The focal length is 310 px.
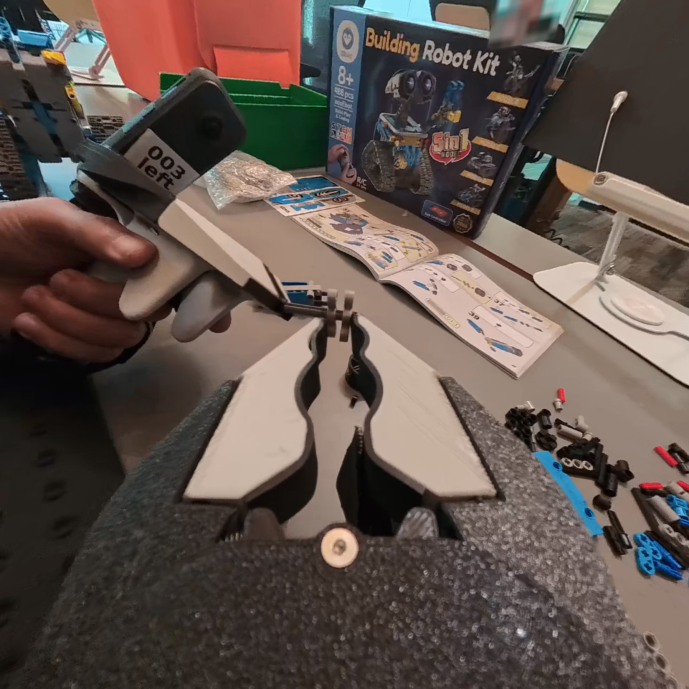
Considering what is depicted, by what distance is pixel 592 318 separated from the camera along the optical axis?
15.19 inches

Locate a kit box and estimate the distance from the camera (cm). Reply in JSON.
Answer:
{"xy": [433, 121], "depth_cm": 44.7}

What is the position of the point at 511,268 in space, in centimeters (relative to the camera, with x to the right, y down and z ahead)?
(24.6, -11.1, 45.8)

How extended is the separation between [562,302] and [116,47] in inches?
42.43

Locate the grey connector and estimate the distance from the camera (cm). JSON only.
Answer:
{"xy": [338, 311], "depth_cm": 13.8}

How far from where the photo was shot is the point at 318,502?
19.0 centimetres

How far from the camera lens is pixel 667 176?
0.300 m

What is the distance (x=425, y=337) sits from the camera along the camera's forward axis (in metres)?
0.317

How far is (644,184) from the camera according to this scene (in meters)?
0.311

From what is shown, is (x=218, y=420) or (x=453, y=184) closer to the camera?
(x=218, y=420)

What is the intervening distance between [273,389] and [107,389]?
0.656 feet

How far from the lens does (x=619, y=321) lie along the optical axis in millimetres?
389

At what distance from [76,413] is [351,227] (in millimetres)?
389

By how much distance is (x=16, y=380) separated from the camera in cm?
19.4

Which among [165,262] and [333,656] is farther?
[165,262]

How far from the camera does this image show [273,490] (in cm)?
6.5

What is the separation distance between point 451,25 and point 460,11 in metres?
1.839

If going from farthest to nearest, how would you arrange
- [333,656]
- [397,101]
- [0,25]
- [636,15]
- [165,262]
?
[397,101], [636,15], [0,25], [165,262], [333,656]

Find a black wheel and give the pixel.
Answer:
[353,370]

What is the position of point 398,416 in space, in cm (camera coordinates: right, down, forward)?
(1.4, 1.9, 8.1)
